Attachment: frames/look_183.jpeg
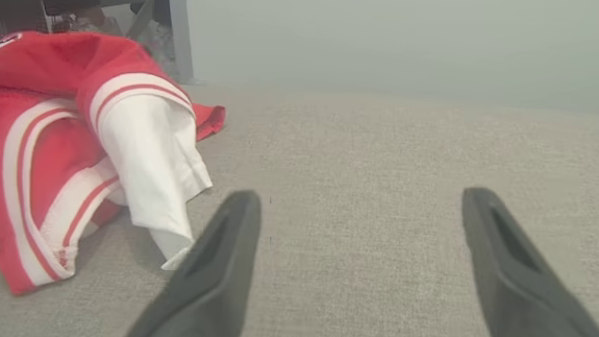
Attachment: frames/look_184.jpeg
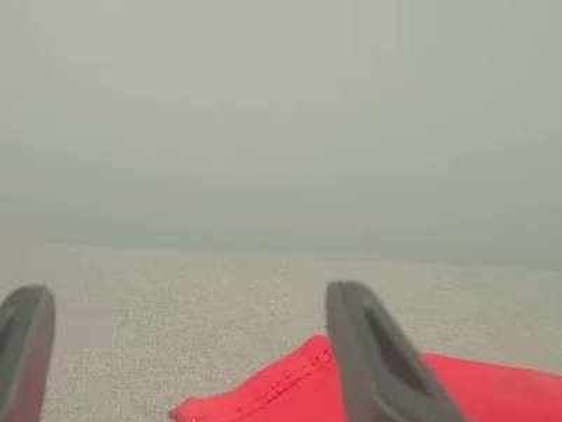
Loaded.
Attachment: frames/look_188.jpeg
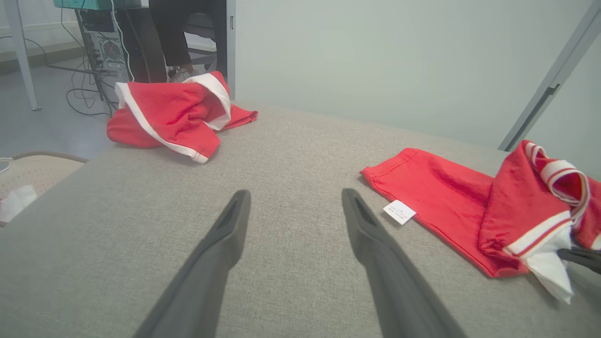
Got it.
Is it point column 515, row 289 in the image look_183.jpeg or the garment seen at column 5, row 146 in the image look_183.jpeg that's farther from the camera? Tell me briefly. The garment seen at column 5, row 146 in the image look_183.jpeg, by depth.
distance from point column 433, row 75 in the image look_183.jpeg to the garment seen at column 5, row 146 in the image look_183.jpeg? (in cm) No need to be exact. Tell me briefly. Approximately 67 cm.
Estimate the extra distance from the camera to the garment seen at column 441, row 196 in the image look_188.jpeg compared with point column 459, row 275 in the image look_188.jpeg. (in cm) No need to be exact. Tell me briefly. Approximately 8 cm.
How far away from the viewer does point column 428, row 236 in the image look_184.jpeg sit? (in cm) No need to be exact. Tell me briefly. Approximately 92 cm.
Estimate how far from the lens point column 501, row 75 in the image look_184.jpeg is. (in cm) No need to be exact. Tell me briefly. It's about 85 cm away.
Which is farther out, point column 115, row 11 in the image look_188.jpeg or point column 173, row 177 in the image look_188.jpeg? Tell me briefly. Point column 115, row 11 in the image look_188.jpeg, by depth.
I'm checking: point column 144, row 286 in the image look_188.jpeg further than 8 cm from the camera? yes
